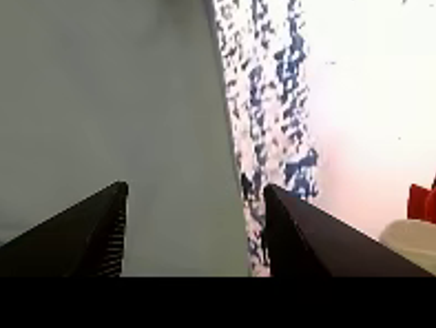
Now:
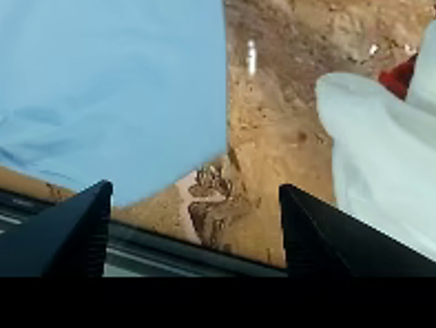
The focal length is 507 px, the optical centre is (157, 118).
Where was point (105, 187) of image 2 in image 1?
on the gripper
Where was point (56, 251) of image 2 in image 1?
on the gripper
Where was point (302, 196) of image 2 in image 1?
on the gripper
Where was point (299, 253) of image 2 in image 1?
on the gripper
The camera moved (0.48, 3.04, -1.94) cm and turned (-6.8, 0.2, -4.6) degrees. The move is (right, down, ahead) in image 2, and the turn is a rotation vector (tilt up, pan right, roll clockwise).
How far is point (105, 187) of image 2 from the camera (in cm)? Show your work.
Match in image 1: it moves with the camera, so can't triangulate
Depth ≈ 16.0 cm
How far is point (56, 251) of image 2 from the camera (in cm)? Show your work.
Match in image 1: it moves with the camera, so can't triangulate
Depth ≈ 11.7 cm
